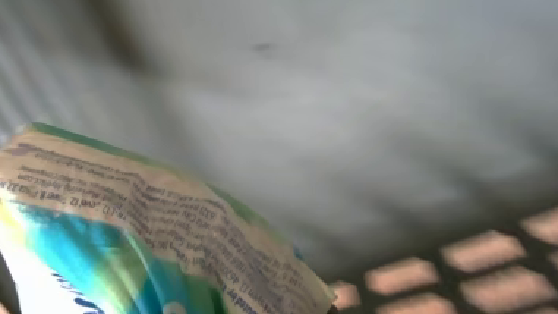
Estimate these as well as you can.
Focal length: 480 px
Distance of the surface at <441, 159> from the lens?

The surface at <441, 159> appears at a camera distance of 9.0 inches.

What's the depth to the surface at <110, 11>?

The camera is separated from the surface at <110, 11> by 7.8 inches.

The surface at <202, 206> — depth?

Along the camera's viewing axis, the surface at <202, 206> is 3.3 inches out.

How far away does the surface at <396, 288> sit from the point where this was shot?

Measured from the camera, the surface at <396, 288> is 8.7 inches away.

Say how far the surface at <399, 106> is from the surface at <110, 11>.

From the surface at <399, 106> to the surface at <110, 11> it is 5.2 inches.

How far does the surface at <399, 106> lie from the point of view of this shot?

The camera sees the surface at <399, 106> at a depth of 8.6 inches.

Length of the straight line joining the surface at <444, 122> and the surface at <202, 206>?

The direct distance between the surface at <444, 122> and the surface at <202, 206> works out to 6.5 inches.

